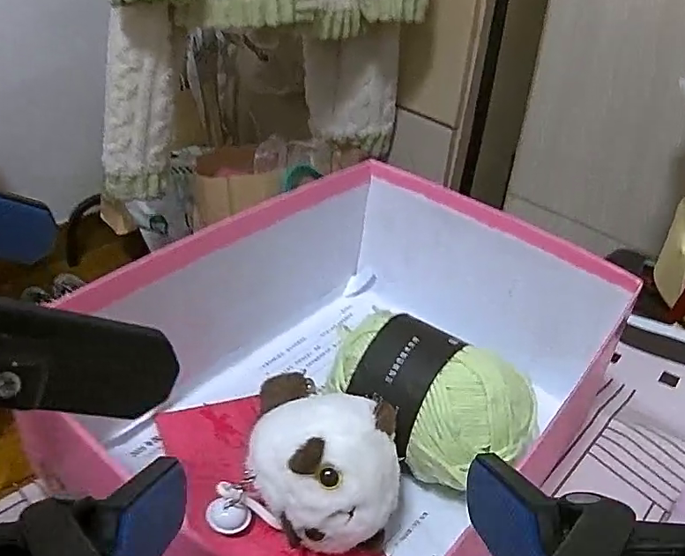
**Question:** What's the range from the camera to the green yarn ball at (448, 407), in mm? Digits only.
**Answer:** 323

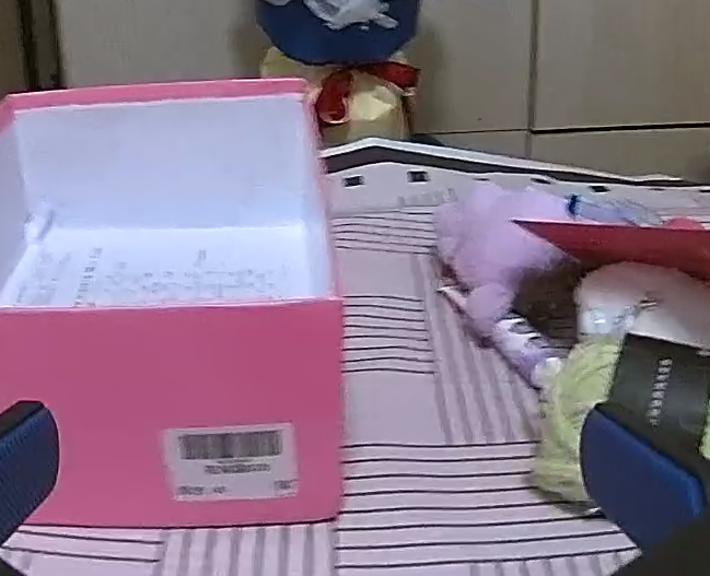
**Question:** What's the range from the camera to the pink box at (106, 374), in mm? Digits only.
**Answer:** 286

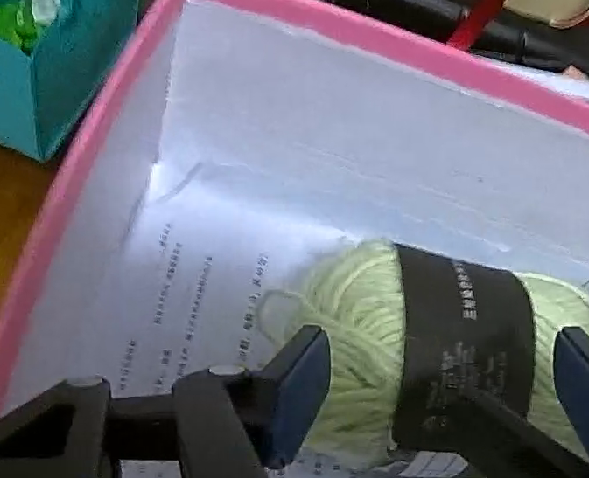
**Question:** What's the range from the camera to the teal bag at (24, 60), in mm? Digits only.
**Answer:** 672

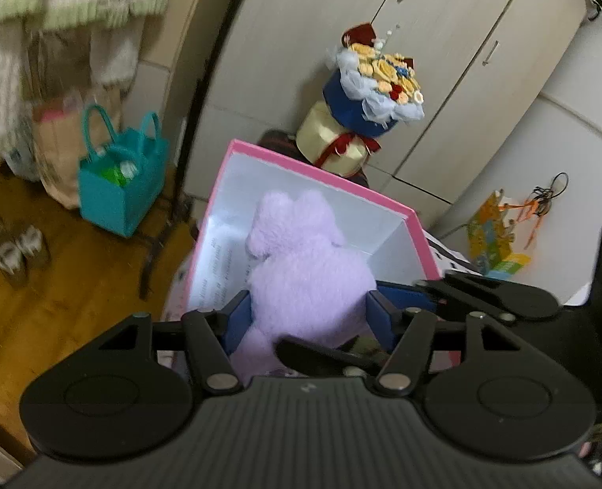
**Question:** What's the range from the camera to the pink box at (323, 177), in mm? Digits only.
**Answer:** 275

